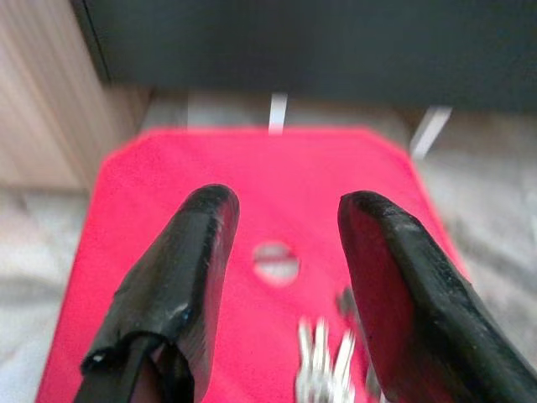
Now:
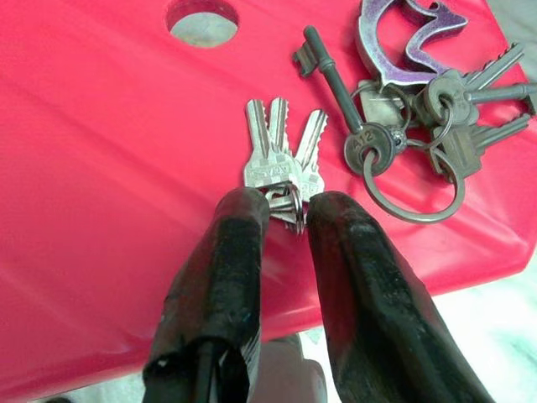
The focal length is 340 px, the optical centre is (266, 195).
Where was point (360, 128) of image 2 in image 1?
hidden
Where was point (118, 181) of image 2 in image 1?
[226, 384]
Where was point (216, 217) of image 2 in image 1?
on the gripper
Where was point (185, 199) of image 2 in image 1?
out of view
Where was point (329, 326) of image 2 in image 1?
on the gripper
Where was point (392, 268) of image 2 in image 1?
on the gripper
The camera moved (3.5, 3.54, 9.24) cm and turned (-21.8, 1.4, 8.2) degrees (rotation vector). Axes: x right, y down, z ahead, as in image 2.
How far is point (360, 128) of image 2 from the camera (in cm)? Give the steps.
Match in image 1: hidden, so can't triangulate
Depth ≈ 11.9 cm
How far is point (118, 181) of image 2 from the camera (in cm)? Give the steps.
Match in image 1: (226, 384)
Lens distortion: small
Corrected for the turn = (226, 384) rotated by (21.8, -1.4, -8.2) degrees = (238, 243)
Disparity in x = 238 − 118 = 120 px
Pixels from centre = 238 − 266 = -28 px
Depth = (focal length × move right − pixels from centre × move ahead) ÷ disparity = (340 × 3.5 − (-28) × 9.24) ÷ 120 = (1190 − (-258.72)) ÷ 120 = 1448.72 ÷ 120 = 12.1 cm
